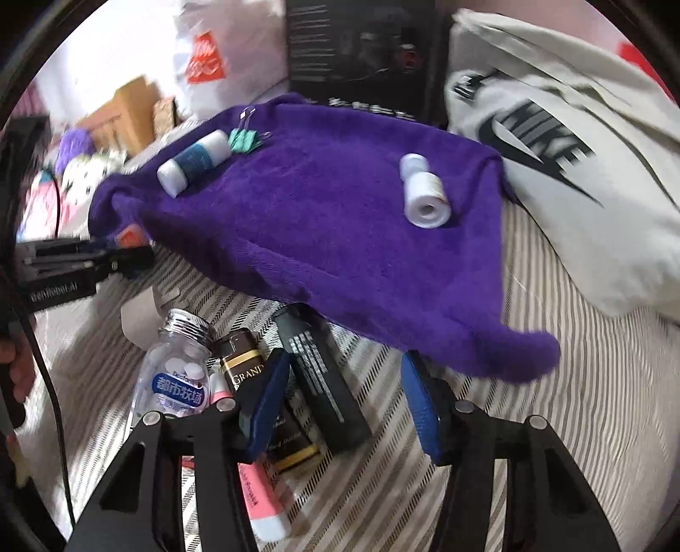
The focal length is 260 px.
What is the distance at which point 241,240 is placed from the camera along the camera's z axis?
127 mm

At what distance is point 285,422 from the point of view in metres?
0.105

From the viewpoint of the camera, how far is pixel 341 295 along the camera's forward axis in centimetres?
11.1

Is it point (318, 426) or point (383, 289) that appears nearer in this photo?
point (318, 426)

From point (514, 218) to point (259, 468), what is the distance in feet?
0.862

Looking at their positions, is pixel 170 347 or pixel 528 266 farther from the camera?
pixel 528 266

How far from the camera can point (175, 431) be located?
0.200ft

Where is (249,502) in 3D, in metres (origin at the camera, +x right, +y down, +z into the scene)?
(-0.042, 0.094, 0.081)

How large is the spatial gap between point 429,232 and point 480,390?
0.110 metres

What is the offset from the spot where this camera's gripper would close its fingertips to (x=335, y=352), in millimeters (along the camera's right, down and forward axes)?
(-6, -4, 4)

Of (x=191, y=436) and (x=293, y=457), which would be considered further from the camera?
(x=293, y=457)

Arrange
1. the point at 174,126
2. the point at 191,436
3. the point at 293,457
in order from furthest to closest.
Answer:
1. the point at 174,126
2. the point at 293,457
3. the point at 191,436

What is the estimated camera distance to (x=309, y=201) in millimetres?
193

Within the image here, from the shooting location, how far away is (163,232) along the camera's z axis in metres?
0.153

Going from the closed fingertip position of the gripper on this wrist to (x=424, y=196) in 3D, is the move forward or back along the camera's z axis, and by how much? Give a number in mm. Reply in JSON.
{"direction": "forward", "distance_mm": 29}

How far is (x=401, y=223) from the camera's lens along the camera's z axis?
0.588 feet

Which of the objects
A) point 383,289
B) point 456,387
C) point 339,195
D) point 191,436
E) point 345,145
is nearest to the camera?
point 191,436

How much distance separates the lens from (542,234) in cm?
18.8

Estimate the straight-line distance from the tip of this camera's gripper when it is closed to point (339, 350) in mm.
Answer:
8

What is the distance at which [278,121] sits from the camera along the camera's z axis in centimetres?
26.2

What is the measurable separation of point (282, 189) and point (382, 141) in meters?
0.116

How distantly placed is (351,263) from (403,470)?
11.9 cm

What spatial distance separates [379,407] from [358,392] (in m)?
0.013

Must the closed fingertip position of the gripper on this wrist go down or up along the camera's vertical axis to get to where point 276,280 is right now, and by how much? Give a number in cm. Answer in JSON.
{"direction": "up", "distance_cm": 4.1}

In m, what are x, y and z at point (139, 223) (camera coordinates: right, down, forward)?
(-0.170, -0.054, 0.162)

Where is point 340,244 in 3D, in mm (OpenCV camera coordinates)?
(-4, -29, 168)

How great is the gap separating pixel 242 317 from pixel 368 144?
0.680ft
